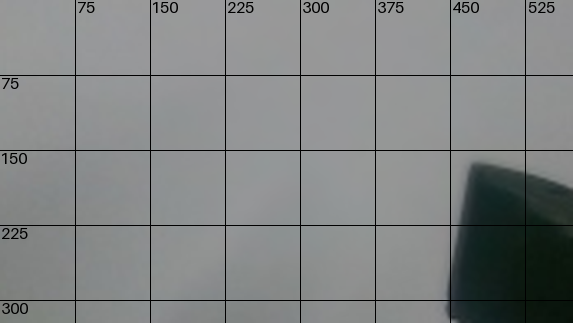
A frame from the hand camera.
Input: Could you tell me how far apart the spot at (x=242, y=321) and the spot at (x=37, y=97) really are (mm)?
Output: 86
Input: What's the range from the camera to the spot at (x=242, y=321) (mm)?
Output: 177
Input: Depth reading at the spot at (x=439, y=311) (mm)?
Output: 195
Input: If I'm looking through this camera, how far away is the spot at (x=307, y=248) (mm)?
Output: 195
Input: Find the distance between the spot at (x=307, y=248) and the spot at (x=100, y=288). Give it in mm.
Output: 56
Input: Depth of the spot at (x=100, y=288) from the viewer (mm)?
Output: 170
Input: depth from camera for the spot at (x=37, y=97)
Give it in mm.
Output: 198
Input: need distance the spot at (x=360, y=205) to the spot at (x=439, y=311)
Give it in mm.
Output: 34
